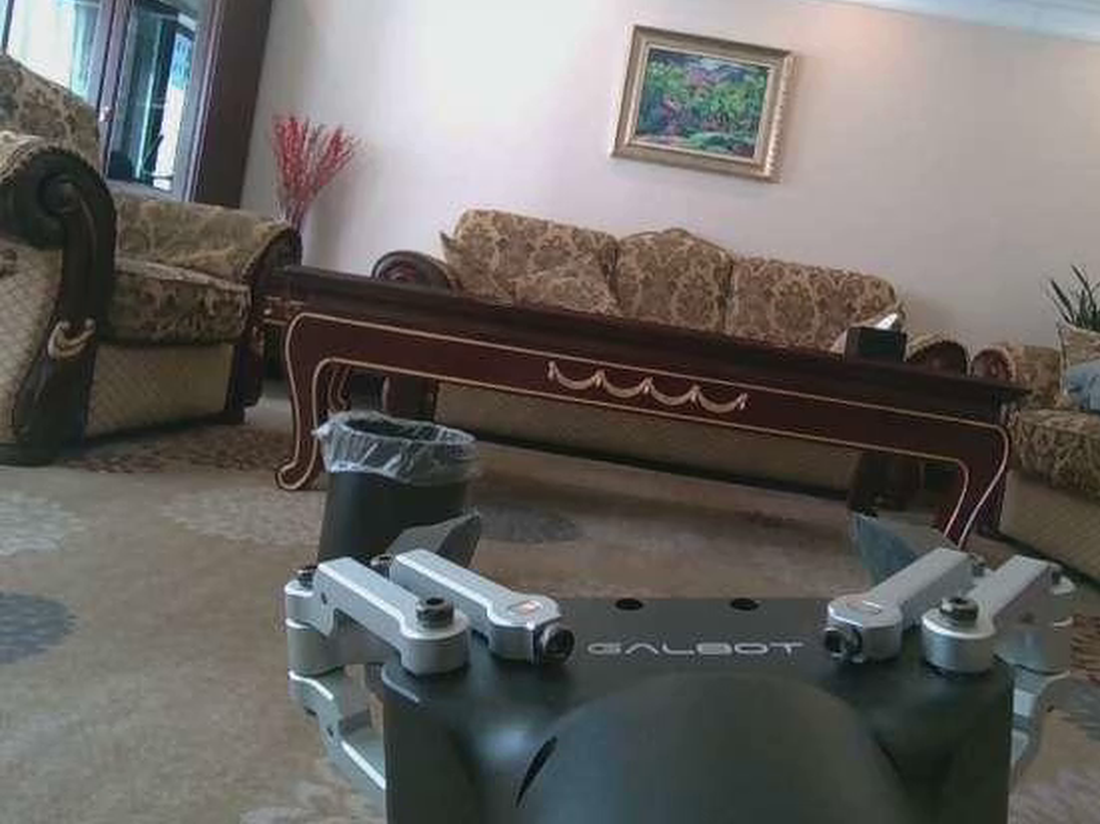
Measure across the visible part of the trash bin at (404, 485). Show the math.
Actual span ≈ 20.4 cm
Opposite edges: (329, 487), (468, 485)
Apparent span = sqrt((468 - 329)^2 + (487 - 485)^2) = 139 px
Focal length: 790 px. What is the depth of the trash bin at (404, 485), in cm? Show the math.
Depth = focal length * actual span / apparent span = 790 * 20.4 / 139 = 115.9 cm
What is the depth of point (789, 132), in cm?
383.8
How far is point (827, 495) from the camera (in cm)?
292.5
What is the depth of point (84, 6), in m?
3.505
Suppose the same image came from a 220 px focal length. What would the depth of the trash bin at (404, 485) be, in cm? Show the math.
Depth = focal length * actual span / apparent span = 220 * 20.4 / 139 = 32.3 cm
